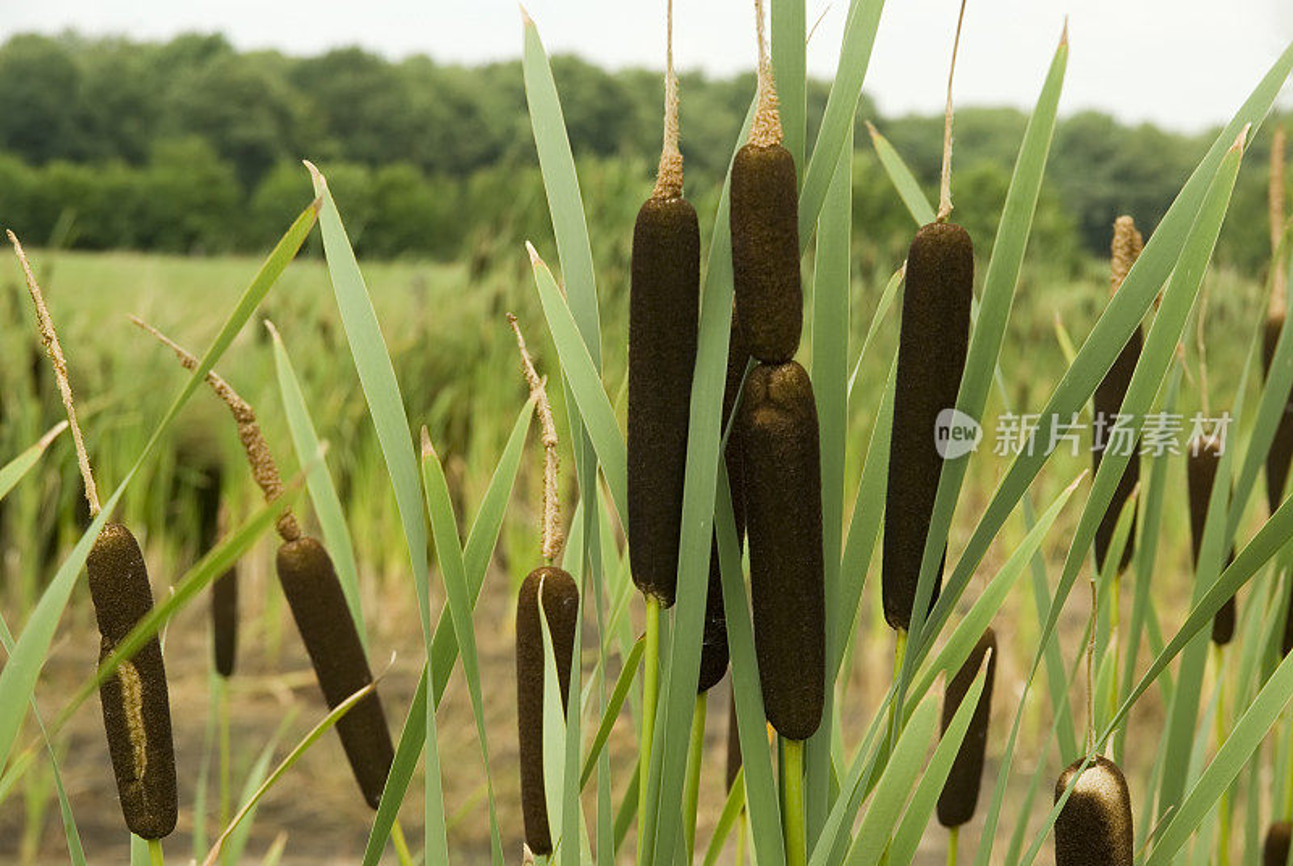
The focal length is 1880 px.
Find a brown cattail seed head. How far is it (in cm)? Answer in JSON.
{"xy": [661, 386], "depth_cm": 86.7}
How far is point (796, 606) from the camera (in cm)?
86.4
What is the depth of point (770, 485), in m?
0.842
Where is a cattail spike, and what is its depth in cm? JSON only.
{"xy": [57, 374], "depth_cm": 87.8}
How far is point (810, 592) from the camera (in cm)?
86.5
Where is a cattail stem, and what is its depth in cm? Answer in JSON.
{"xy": [550, 453], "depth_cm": 93.5}
